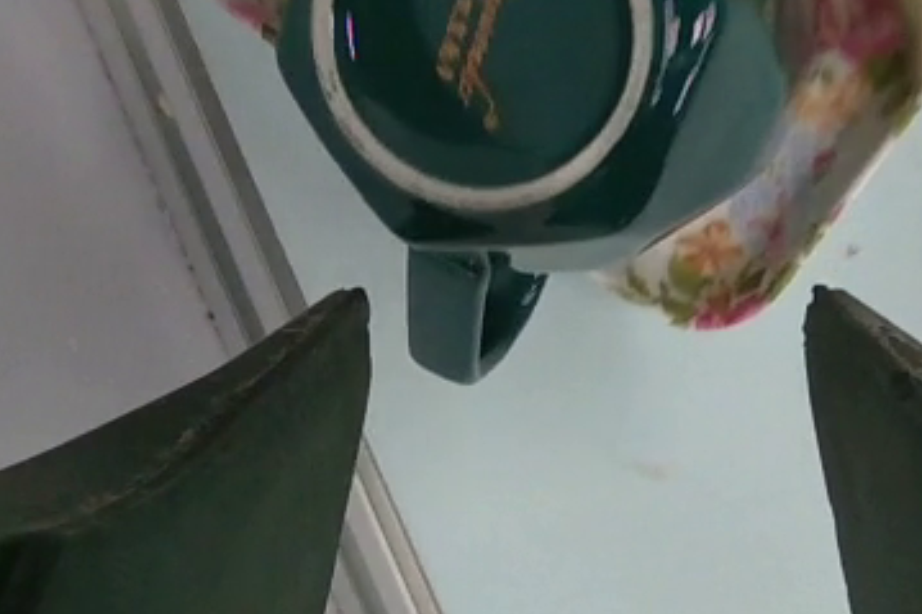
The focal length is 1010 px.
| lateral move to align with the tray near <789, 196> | right 0.05m |
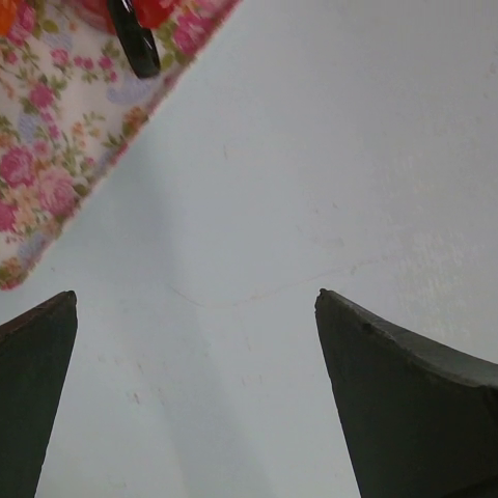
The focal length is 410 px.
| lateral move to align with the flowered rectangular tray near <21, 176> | left 0.13m |
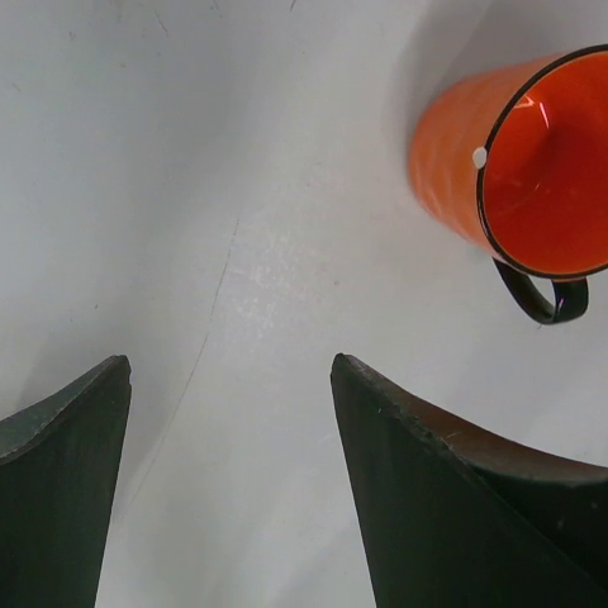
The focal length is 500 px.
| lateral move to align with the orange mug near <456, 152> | right 0.10m |
